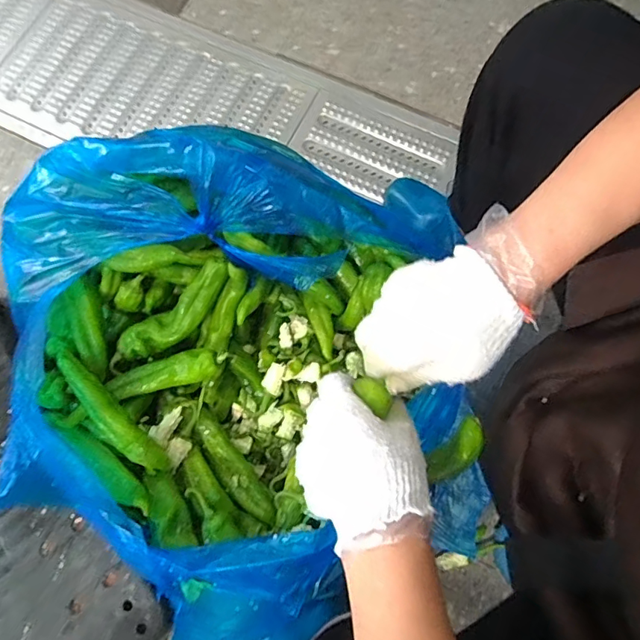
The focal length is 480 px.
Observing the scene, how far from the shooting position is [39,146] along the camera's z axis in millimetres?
929

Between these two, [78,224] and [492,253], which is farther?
[78,224]

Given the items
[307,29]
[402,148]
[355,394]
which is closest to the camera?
[355,394]

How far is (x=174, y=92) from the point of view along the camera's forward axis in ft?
3.14

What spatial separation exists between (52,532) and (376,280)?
20.26 inches

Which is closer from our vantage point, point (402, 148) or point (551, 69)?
point (551, 69)

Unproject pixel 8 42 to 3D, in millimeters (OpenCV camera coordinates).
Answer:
(-657, -584, 1015)

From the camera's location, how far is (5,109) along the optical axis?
0.96 metres

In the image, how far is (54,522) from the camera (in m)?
0.60

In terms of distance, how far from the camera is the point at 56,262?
56.2cm

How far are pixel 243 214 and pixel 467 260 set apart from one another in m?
0.30

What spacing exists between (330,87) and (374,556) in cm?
87.8

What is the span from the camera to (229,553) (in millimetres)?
509

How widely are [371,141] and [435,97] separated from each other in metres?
0.16

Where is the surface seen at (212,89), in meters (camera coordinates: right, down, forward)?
(-0.214, -0.458, 0.956)

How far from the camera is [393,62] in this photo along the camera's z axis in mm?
954

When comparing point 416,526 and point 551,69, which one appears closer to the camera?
point 416,526

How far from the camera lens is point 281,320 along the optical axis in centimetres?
67.9

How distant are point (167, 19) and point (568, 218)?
1024 mm

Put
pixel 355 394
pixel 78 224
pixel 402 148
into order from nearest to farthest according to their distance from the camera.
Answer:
pixel 355 394 < pixel 78 224 < pixel 402 148

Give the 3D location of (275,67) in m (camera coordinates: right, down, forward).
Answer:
(-0.089, -0.506, 0.964)

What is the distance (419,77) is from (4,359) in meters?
0.87

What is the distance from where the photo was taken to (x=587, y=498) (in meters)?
0.37
